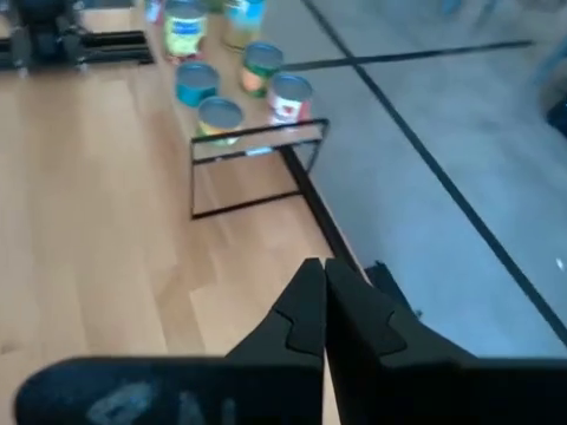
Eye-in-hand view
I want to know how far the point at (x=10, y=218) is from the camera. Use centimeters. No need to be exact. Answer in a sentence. The z-distance from the camera to the point at (x=10, y=218) is 55 centimeters.
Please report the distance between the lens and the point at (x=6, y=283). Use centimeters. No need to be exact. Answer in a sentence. The distance from the camera to the point at (x=6, y=283) is 50 centimeters.
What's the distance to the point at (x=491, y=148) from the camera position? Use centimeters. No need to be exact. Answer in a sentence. The estimated depth of the point at (x=491, y=148) from the camera is 230 centimeters.
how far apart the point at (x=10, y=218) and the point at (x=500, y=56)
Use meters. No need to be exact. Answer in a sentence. The distance from the point at (x=10, y=218) to the point at (x=500, y=56) is 3.42 meters.
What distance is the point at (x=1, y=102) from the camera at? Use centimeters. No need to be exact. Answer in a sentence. The point at (x=1, y=102) has a depth from the camera of 66 centimeters.
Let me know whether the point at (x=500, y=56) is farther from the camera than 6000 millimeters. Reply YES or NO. NO.
